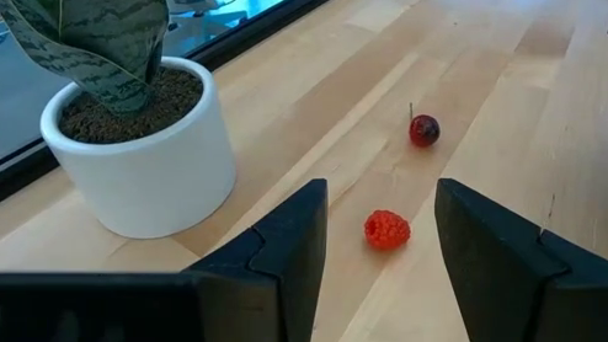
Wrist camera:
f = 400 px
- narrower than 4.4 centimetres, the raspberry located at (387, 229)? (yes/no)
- yes
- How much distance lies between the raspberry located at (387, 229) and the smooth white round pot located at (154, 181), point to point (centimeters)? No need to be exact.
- 13 centimetres
